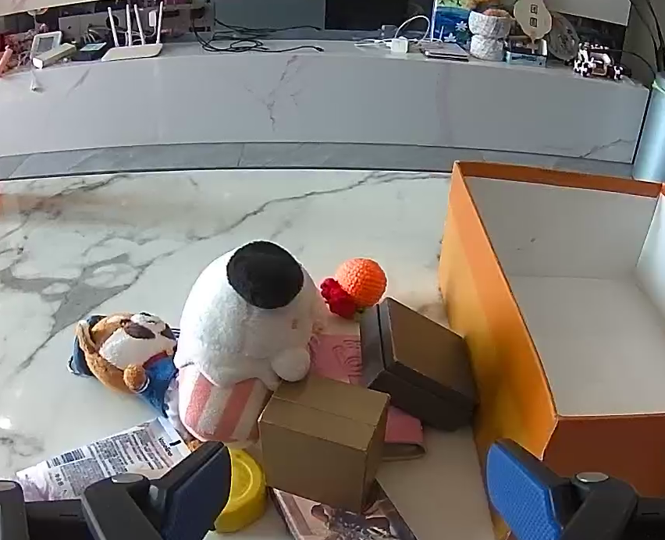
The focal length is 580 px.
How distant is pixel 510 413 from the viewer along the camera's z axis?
29.3 cm

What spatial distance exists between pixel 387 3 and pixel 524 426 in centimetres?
187.6

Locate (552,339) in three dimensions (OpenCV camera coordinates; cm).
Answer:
(17.9, 5.5, 44.5)

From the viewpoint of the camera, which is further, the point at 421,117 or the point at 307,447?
the point at 421,117

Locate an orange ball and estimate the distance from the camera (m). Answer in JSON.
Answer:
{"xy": [360, 279], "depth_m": 0.443}

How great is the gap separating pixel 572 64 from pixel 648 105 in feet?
0.99

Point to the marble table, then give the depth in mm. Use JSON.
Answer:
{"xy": [47, 261], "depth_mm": 523}

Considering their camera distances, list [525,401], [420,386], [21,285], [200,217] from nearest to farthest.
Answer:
[525,401]
[420,386]
[21,285]
[200,217]

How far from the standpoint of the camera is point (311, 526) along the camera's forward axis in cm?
27.9

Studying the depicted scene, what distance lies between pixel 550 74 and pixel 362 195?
4.450 feet

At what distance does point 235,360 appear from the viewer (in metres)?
0.28

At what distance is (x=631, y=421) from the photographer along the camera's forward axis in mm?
227

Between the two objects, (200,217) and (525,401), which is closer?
(525,401)

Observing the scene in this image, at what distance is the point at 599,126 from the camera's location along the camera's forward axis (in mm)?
1785

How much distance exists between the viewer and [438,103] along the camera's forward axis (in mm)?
1764

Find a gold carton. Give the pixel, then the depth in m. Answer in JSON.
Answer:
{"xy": [322, 444], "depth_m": 0.265}

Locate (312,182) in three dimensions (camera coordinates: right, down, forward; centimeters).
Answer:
(-2.4, -10.2, 67.3)

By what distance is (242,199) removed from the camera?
636 millimetres

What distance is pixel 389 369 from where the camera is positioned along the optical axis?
33.2 cm

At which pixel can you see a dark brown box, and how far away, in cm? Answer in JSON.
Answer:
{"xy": [425, 364], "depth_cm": 34.6}

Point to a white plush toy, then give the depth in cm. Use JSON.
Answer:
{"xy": [246, 329], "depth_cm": 27.3}

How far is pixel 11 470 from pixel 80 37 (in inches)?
74.56
